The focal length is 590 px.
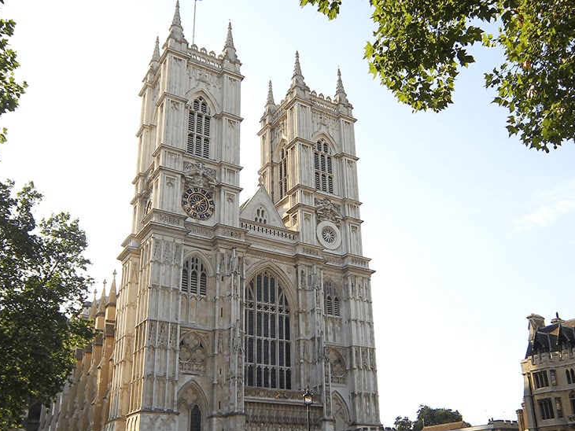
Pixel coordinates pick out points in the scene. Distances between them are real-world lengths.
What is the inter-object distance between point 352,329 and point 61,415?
27.7 m

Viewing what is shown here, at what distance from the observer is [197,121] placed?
153 feet

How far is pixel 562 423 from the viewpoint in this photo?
39966mm

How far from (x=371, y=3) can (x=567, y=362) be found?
3611 cm

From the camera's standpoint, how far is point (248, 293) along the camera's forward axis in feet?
142

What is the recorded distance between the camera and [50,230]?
2974 centimetres

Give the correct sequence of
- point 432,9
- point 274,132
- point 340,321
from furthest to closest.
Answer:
point 274,132
point 340,321
point 432,9

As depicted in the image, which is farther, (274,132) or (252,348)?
(274,132)

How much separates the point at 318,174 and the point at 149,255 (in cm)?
1862

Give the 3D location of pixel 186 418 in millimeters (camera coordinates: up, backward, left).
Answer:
(-13055, -36958, 6500)

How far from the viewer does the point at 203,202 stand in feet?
143

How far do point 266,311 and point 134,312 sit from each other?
9.61 meters

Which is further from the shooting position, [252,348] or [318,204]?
[318,204]

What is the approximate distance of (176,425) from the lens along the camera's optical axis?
1399 inches

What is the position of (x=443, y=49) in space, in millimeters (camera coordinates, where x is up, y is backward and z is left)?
(3270, -12080, -3038)

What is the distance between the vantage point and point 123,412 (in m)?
37.6

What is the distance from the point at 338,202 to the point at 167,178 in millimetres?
15946

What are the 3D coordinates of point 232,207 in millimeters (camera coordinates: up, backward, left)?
(606, -44115, 4198)

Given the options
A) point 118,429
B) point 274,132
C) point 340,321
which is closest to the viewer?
point 118,429

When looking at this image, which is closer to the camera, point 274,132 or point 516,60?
point 516,60

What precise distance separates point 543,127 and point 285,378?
33249mm

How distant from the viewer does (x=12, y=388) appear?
25.3 m

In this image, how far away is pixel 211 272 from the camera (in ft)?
136
